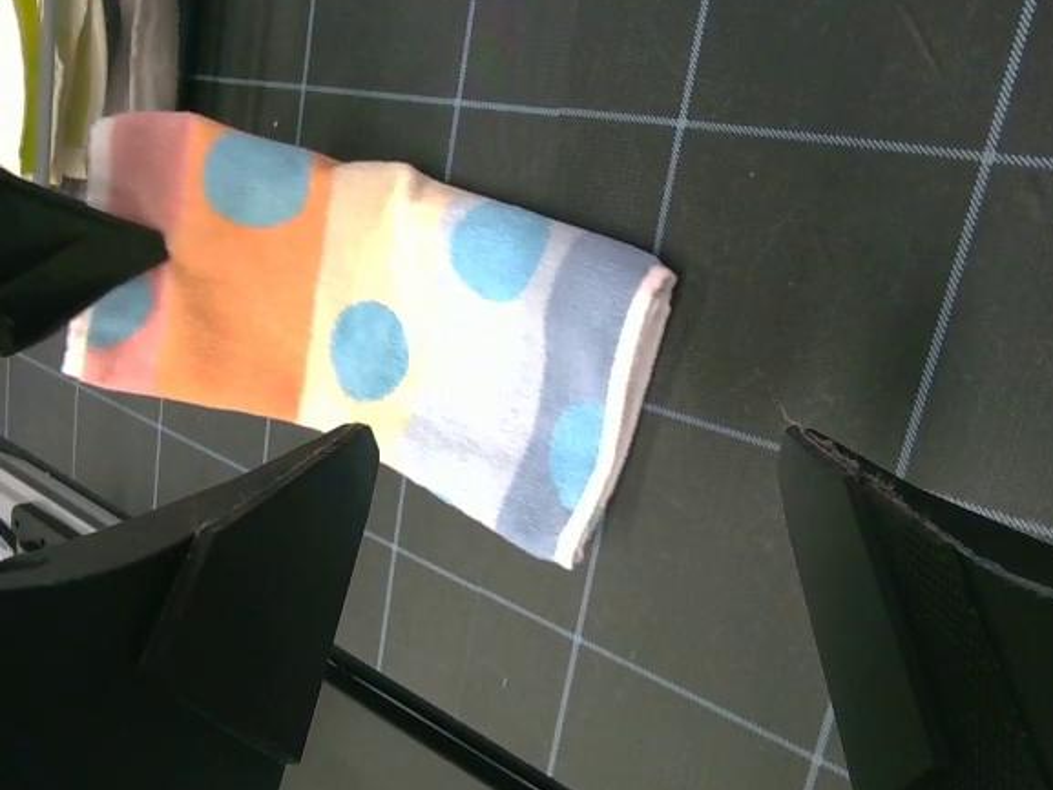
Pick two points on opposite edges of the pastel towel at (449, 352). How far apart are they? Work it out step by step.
True size ≈ 21.2 cm
Edge pixels: (169, 250), (635, 420)
Size in the image = √((635 - 169)² + (420 - 250)²) = 496 px
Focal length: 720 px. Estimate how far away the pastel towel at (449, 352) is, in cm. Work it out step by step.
Distance = focal length × true size / size in the image = 720 × 21.2 / 496 = 30.8 cm
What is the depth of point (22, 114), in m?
0.350
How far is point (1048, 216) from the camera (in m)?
0.212
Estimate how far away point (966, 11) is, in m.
0.219
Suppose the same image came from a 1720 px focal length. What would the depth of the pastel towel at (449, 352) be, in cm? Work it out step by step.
Distance = focal length × true size / size in the image = 1720 × 21.2 / 496 = 73.5 cm
